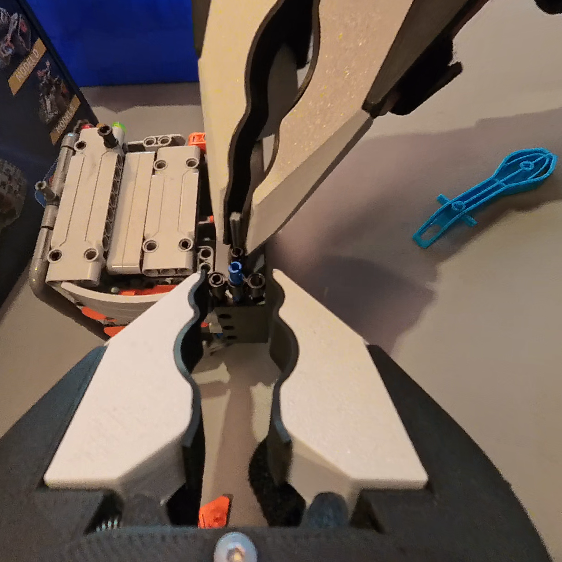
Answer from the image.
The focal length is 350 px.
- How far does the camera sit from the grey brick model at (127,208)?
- Roughly 16.7cm
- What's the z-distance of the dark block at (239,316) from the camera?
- Roughly 16.4cm
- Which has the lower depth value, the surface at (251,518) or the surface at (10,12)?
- The surface at (251,518)
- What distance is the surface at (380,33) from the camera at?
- Roughly 10.7cm
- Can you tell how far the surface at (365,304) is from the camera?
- Roughly 22.4cm
